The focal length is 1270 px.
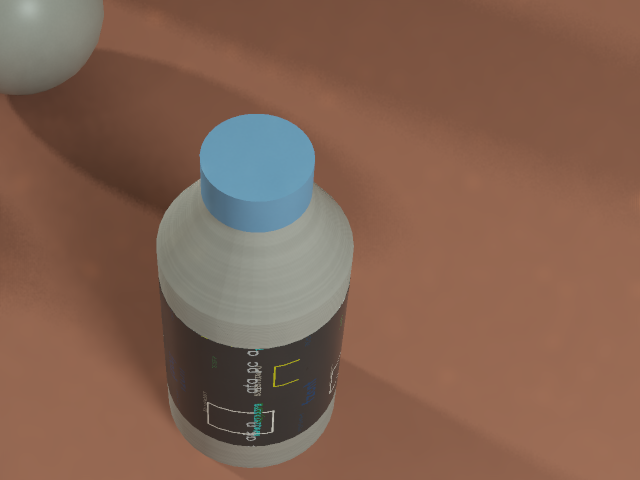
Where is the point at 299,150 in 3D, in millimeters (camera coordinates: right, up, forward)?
(-5, 23, 332)

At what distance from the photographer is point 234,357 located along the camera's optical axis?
0.357m

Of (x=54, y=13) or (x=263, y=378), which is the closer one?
(x=263, y=378)

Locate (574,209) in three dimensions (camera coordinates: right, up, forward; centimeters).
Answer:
(9.7, 1.2, 48.3)

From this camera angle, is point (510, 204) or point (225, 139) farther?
point (510, 204)

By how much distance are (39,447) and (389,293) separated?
133 mm

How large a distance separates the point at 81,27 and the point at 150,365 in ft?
0.429

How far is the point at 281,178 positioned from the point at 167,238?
0.146ft

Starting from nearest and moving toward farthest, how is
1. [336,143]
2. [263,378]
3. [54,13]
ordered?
[263,378], [54,13], [336,143]

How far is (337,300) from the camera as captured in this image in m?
0.357

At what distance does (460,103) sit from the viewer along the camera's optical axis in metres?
0.513

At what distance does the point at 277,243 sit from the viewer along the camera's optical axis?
33.5cm

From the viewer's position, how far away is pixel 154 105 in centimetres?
50.3

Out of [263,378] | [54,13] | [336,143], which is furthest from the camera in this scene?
[336,143]

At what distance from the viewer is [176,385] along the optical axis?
393 mm

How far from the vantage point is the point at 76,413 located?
419 millimetres

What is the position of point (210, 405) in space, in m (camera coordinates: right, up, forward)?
(-0.033, -0.050, 0.384)

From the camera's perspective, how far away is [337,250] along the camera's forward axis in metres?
0.351

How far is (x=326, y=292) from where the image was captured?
348 mm

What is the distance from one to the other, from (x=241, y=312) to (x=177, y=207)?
3.7 cm

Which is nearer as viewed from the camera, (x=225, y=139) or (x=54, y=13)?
(x=225, y=139)

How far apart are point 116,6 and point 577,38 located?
0.196 meters

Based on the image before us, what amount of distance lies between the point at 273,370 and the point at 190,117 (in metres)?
0.166
